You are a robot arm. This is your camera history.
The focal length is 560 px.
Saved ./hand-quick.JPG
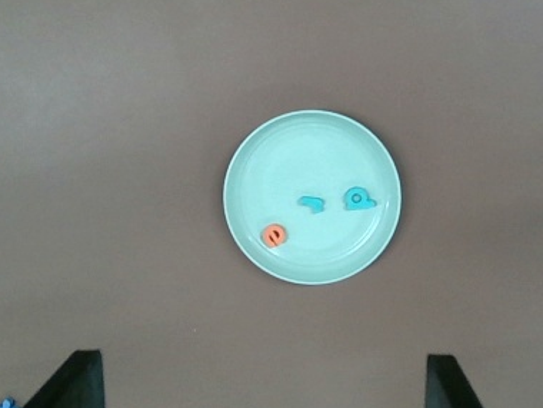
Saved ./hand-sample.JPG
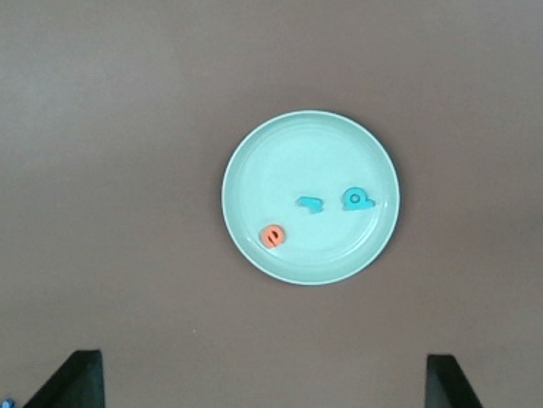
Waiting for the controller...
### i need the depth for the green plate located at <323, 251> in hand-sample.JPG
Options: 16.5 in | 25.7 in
25.7 in

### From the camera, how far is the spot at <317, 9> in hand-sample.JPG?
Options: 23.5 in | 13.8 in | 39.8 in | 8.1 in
23.5 in

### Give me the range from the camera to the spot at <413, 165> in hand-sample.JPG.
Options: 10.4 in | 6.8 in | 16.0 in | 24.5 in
24.5 in

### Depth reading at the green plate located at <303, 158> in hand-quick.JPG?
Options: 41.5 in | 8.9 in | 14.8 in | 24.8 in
24.8 in

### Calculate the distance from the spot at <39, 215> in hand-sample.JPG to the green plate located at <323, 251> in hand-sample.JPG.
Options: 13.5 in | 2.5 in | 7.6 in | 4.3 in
13.5 in

